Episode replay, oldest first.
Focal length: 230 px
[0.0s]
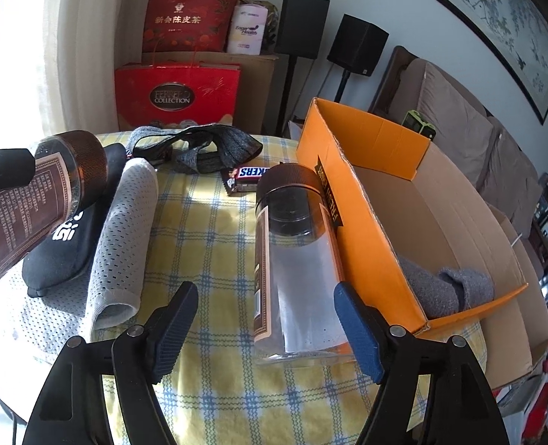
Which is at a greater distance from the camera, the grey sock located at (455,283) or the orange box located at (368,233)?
I think the grey sock.
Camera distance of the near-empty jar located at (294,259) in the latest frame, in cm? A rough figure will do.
I'd say 14 centimeters.
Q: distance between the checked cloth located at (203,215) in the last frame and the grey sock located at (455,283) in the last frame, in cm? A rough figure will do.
Roughly 28 centimeters.
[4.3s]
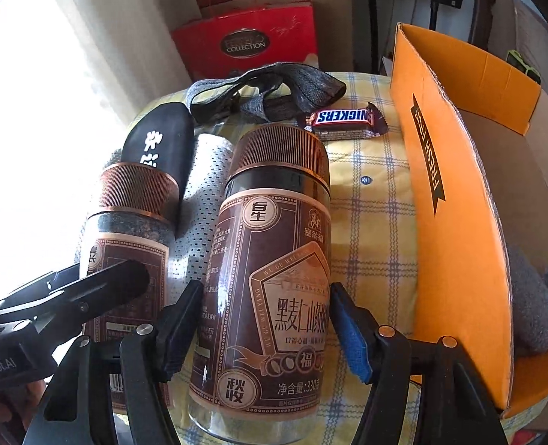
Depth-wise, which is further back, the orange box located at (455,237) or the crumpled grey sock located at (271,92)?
The crumpled grey sock.
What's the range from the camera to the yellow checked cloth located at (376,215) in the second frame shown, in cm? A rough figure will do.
16 centimeters.
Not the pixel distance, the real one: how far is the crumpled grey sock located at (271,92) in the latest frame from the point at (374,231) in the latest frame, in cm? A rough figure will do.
I get 15 centimeters.
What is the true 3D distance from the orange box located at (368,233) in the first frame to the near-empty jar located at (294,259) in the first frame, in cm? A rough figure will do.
Around 5 centimeters.
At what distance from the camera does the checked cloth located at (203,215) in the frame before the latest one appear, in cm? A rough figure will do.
Maybe 22 centimeters.
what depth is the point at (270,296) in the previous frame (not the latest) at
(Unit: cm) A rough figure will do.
That's 12 centimeters.
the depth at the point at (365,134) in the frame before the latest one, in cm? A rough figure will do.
The point at (365,134) in the frame before the latest one sits about 32 centimeters away.
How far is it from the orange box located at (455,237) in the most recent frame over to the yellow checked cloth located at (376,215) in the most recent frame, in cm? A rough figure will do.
Around 8 centimeters, point to point.
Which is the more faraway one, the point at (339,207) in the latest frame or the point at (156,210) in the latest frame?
The point at (339,207) in the latest frame, it's more distant.
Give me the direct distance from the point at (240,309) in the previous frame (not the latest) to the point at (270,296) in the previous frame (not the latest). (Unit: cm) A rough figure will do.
Close to 5 centimeters.
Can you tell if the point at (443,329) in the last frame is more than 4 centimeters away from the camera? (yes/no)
Yes.
